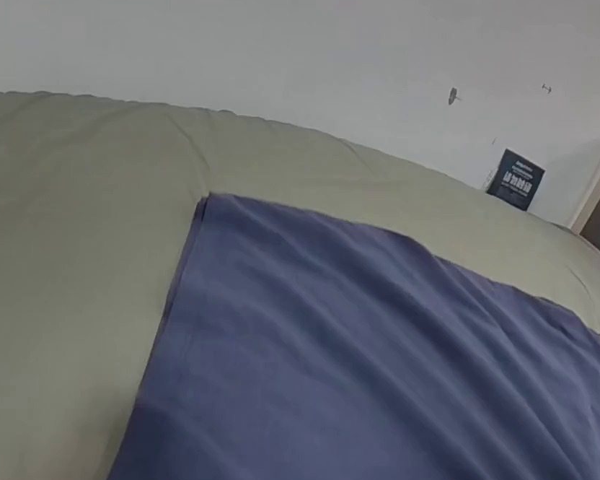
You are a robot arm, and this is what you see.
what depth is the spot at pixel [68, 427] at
roughly 6.8 inches
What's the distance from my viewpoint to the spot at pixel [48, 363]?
roughly 7.9 inches
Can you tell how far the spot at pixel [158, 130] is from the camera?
roughly 24.0 inches
